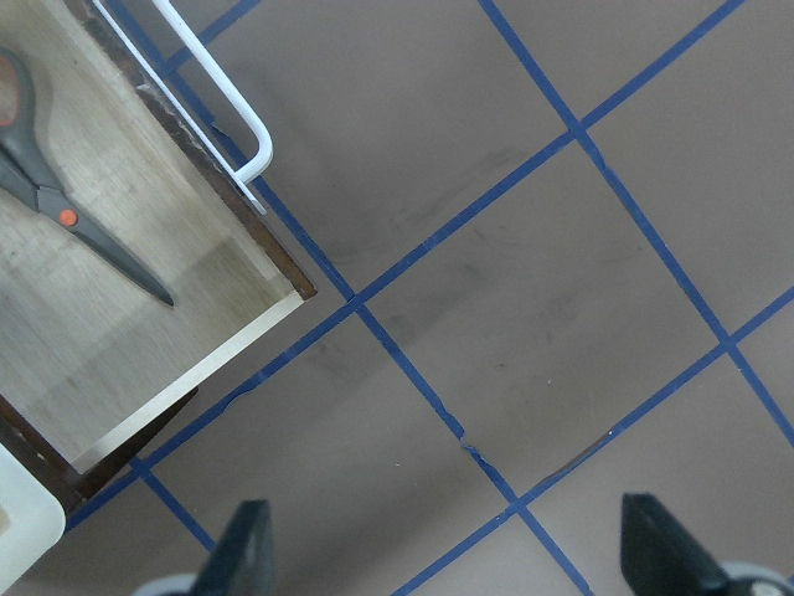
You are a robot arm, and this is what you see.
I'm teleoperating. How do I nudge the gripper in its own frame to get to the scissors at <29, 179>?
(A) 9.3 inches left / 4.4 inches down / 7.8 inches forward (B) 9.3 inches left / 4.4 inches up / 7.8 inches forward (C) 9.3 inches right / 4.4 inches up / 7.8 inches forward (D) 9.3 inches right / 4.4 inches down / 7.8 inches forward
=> B
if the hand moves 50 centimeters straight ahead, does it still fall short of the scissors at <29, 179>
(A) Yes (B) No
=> B
